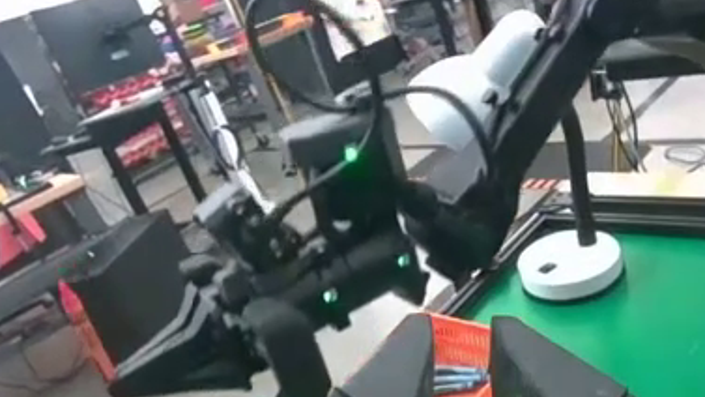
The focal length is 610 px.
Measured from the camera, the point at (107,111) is 326 centimeters away.
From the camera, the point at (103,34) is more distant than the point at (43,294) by 61 centimeters.
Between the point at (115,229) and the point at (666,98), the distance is 298 centimeters.
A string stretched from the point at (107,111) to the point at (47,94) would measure 82 centimeters.
